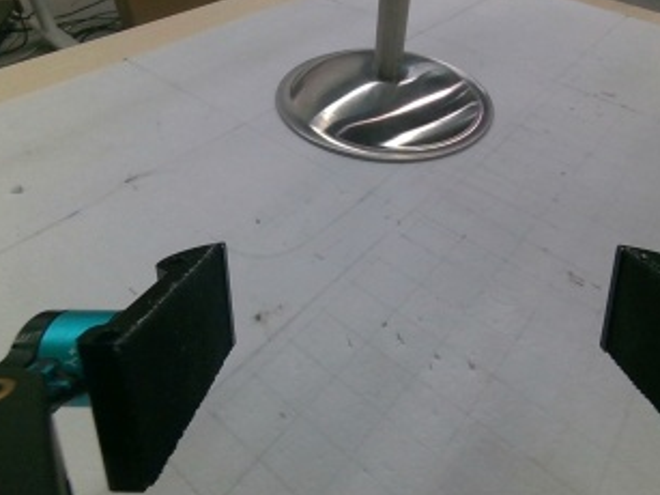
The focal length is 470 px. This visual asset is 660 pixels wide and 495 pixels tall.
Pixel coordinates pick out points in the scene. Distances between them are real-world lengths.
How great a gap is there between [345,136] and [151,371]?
0.236 metres

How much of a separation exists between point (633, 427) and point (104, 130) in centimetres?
31.6

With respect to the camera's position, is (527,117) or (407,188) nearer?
(407,188)

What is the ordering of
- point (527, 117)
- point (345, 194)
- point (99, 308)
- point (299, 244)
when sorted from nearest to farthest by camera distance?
point (99, 308) < point (299, 244) < point (345, 194) < point (527, 117)

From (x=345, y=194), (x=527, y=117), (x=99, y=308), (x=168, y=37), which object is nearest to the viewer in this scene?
(x=99, y=308)

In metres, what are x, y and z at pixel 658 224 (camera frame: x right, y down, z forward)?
(0.182, -0.013, 0.241)

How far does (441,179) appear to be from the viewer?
267 mm

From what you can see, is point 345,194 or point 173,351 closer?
point 173,351

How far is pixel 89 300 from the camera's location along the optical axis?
20.7 centimetres

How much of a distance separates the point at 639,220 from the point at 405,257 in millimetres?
138

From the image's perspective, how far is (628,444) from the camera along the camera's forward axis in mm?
160

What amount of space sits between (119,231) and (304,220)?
89mm

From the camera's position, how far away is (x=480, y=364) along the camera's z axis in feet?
0.603

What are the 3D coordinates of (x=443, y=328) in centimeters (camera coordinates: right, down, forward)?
(4.9, 3.4, 19.6)

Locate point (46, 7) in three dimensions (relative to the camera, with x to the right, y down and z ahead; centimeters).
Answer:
(-94.6, -80.5, 164.4)

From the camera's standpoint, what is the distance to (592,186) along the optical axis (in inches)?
10.39

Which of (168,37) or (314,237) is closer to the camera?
(314,237)

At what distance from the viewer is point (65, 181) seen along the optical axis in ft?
0.862

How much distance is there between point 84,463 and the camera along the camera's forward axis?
6.23 inches

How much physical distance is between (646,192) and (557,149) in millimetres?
58

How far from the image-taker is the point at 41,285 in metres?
0.213

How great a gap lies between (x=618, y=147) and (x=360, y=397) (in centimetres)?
24.8

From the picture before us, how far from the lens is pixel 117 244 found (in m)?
0.230
